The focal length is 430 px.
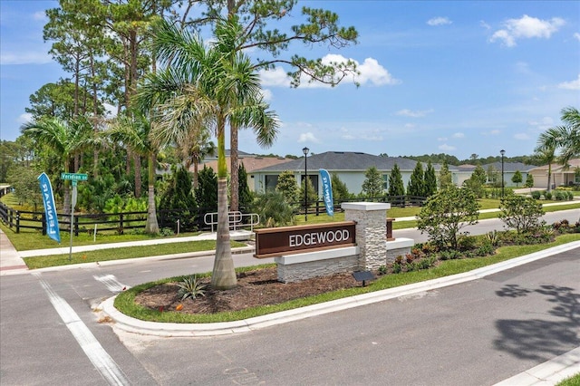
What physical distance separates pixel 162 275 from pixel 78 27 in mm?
19153

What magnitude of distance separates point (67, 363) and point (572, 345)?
22.7ft

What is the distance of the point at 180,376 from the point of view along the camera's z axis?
530 cm

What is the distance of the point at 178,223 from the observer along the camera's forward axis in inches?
811

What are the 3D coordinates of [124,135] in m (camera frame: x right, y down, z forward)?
(-7.13, -2.48, 18.45)

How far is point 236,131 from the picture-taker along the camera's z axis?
2084 centimetres

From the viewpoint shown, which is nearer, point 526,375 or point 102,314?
point 526,375

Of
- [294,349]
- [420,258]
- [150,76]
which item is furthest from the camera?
[420,258]

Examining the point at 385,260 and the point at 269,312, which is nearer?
the point at 269,312

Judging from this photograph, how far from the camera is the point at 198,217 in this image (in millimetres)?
21516

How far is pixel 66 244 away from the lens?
1722 centimetres

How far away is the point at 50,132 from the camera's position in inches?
802

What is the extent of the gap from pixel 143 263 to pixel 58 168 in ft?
93.3

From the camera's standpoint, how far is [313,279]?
9.53 meters

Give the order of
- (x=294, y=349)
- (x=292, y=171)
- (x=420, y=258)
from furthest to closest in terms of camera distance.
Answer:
(x=292, y=171) → (x=420, y=258) → (x=294, y=349)

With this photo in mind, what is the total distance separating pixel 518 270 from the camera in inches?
393

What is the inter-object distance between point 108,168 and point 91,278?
26953 mm

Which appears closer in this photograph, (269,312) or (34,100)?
(269,312)

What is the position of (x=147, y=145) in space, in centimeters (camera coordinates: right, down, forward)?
(-633, -211, 1900)

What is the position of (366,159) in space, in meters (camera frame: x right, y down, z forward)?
(7.53, -3.34, 42.12)

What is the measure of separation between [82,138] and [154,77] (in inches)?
549

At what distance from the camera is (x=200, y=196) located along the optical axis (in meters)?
22.4

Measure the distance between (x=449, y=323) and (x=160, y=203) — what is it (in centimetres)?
1769
